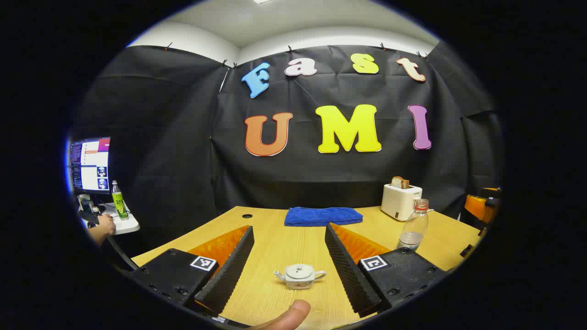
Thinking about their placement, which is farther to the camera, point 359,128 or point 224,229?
point 359,128

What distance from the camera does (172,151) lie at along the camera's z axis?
0.629m

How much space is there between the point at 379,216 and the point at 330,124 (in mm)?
582

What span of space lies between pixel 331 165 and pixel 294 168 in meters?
0.195

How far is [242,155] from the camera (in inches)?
32.90

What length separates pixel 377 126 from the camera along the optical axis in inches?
26.27

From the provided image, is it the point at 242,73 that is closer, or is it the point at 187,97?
the point at 187,97

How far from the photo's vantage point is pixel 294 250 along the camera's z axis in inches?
15.51

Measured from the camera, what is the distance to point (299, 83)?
811mm

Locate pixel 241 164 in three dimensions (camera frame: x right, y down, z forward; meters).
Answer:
(-0.294, -0.029, 0.824)

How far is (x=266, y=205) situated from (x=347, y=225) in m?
0.459

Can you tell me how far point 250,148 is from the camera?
0.836 meters

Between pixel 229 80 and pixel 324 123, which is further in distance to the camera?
pixel 229 80

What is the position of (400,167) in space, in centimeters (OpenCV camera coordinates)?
(56.6, -1.2, 61.6)

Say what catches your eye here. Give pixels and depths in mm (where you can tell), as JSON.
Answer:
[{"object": "teapot", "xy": [300, 276]}, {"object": "folded blue towel", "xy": [323, 215], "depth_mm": 603}, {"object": "green bottle", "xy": [119, 202]}, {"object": "white toaster", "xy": [400, 200], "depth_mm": 464}, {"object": "wooden table", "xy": [275, 247], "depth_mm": 408}, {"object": "monitor", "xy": [91, 164]}]

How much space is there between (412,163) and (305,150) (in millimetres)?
607

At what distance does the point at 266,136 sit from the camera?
832 millimetres

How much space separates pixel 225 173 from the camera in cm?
85.8
